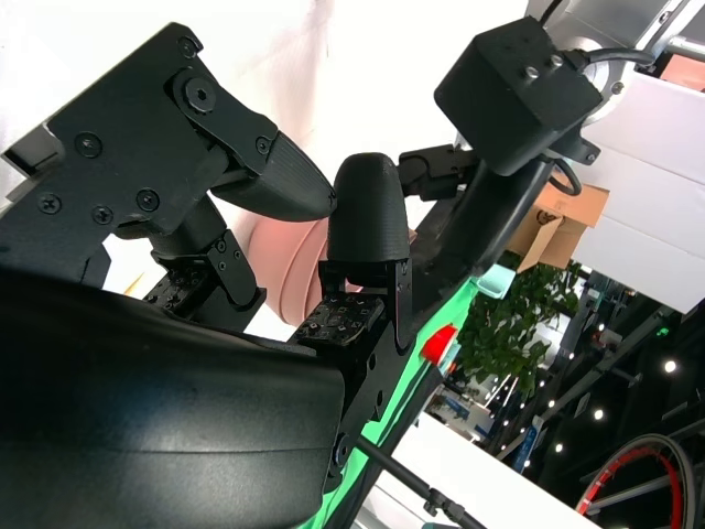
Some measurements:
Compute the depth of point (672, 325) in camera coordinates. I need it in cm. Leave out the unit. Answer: 404.1
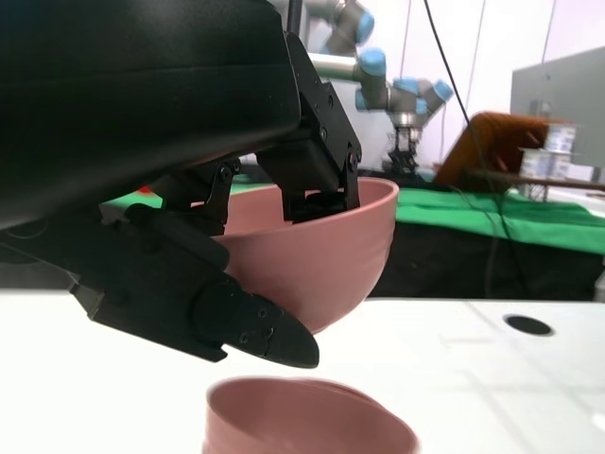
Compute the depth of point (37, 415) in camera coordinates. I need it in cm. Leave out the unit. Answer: 29.9
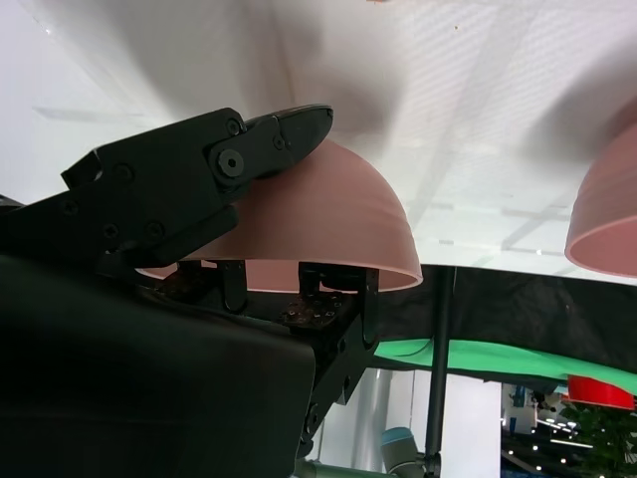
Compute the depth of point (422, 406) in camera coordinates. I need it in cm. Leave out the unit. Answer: 166.7
